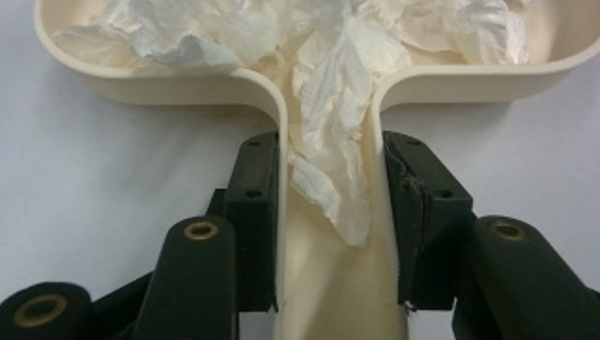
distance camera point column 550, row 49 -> 4.9 in.
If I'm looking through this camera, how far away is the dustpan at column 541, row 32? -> 5.0 in.
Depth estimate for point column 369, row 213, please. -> 3.5 in.
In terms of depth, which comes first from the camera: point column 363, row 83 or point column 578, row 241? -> Point column 363, row 83.
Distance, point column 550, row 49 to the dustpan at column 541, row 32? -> 0.3 in.
